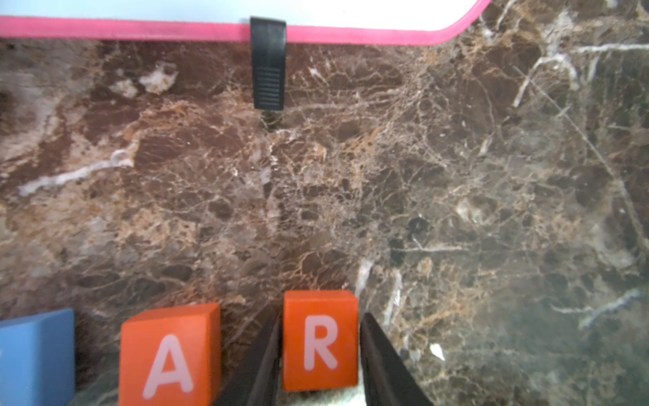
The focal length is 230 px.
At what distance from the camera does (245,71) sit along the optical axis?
114 mm

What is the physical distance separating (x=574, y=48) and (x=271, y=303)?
239 mm

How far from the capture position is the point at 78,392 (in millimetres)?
86

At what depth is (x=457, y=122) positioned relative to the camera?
0.129 metres

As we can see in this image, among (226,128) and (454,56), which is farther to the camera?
(454,56)

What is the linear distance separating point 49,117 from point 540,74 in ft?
0.861

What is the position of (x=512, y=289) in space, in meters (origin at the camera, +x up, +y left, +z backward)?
(-0.045, -0.101, -0.118)

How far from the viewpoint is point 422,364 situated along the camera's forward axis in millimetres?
106

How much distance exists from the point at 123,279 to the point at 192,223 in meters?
0.033

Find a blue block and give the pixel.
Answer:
(34, 359)

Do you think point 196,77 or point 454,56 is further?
point 454,56

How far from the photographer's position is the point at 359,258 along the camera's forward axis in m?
0.109

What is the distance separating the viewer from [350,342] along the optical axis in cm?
8.7

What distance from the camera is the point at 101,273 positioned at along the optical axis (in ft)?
0.303

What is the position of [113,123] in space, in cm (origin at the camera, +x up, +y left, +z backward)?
(3.0, 9.1, -10.1)

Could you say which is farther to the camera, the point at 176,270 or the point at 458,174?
the point at 458,174

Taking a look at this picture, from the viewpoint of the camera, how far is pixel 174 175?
0.334 feet
